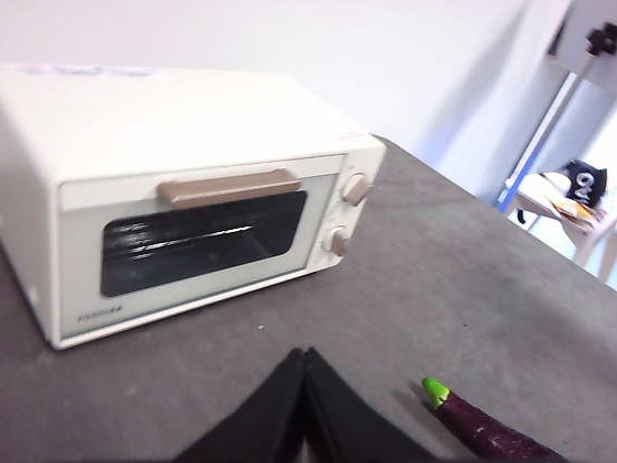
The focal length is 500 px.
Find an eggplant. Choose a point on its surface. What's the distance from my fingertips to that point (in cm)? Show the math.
Where the fingertips would meet: at (306, 384), depth ≈ 12.3 cm
Eggplant: at (484, 427), depth ≈ 51.1 cm
Forward = object depth - fingertip depth = 51.1 - 12.3 = 38.8 cm
Right of the fingertips ≈ 18.4 cm
Down from the fingertips ≈ 13.6 cm
Straight-line distance = √(forward² + right² + down²) = √(38.8² + 18.4² + 13.6²) = 45.0 cm
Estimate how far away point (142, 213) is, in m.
0.418
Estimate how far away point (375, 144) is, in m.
0.558
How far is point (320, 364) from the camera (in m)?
0.116
